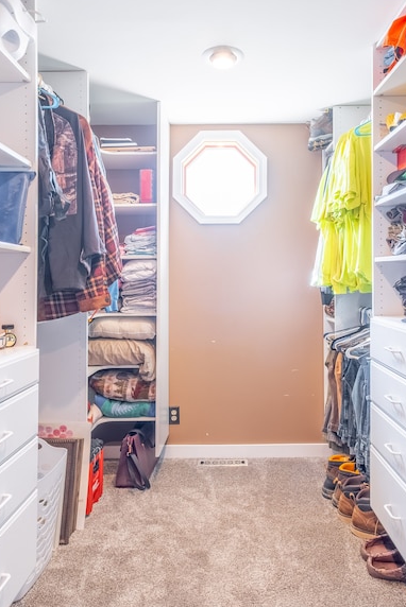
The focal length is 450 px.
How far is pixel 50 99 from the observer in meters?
1.78

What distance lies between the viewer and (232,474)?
2643 mm

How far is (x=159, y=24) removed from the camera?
1771 mm

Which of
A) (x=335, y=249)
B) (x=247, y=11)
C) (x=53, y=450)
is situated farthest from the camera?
(x=335, y=249)

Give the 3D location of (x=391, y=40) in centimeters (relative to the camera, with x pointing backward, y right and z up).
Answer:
(-166, 74, 103)

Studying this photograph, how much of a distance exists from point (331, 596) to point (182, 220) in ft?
6.97

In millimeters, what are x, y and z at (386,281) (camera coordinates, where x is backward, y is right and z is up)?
(-1928, 807, 99)

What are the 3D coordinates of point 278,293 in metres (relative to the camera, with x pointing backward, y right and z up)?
(-2.91, 0.50, 0.07)

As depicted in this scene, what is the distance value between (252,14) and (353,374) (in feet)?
5.44

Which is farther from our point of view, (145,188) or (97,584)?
(145,188)

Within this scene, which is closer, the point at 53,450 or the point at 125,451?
the point at 53,450

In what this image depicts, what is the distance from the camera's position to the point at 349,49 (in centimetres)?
193

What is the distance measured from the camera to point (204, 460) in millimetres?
2896

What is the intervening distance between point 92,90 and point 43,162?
1.00 m

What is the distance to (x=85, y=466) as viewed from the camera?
6.98 feet

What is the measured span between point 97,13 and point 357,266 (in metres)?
1.57

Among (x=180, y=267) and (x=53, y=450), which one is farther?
(x=180, y=267)

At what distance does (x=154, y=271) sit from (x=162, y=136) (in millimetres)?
768

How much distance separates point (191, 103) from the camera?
257 cm

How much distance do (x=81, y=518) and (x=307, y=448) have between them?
1.46 metres

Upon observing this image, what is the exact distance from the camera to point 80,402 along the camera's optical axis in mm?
2156

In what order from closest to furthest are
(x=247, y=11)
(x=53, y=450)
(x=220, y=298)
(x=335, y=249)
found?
(x=247, y=11) < (x=53, y=450) < (x=335, y=249) < (x=220, y=298)

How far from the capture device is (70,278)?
1.80 metres
